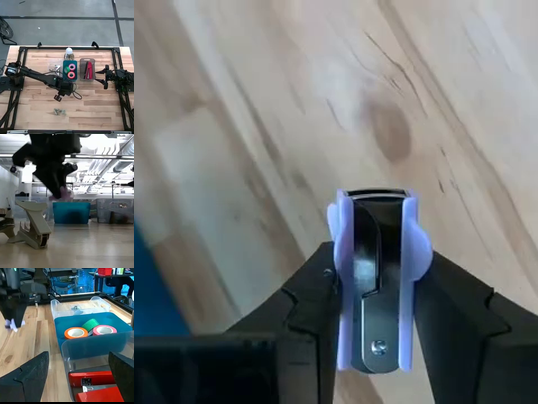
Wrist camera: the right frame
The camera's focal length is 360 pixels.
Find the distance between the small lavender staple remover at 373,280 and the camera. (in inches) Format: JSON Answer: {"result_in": 3.6}
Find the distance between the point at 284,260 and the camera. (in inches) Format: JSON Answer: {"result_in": 7.2}
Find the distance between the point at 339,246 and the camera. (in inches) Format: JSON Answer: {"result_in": 3.5}
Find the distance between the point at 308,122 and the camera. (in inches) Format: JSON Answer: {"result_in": 7.0}
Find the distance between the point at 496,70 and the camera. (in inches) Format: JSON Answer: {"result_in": 6.4}
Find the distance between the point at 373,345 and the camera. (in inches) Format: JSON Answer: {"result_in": 3.8}
